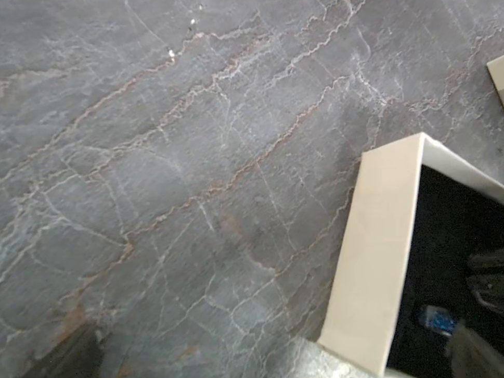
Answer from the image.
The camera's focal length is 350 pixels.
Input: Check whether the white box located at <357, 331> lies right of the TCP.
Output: yes
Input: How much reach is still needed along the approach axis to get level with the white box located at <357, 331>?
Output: 0.9 cm
